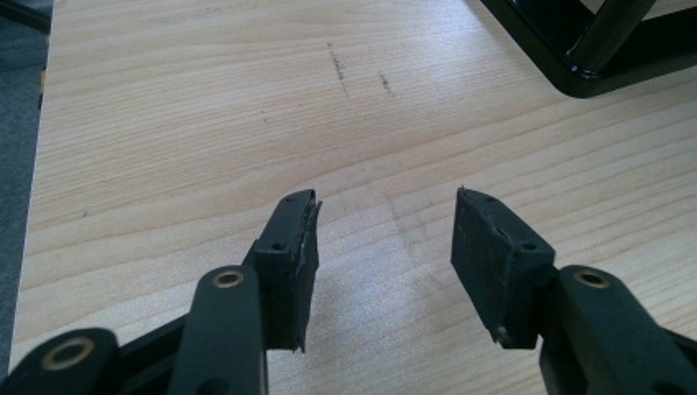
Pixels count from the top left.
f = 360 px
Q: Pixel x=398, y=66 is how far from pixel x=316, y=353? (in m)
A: approximately 0.145 m
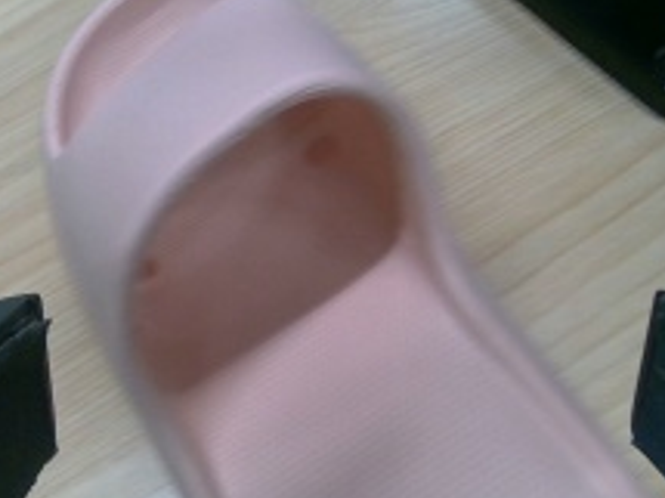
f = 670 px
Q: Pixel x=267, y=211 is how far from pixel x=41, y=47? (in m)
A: approximately 0.144 m
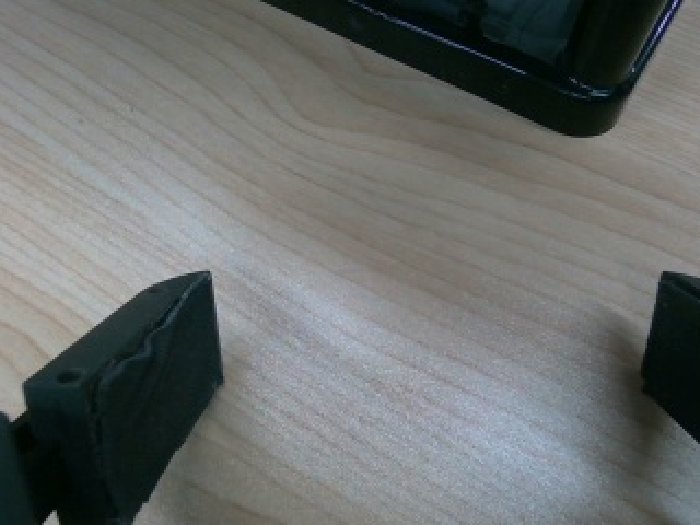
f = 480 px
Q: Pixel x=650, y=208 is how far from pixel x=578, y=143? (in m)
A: approximately 0.025 m
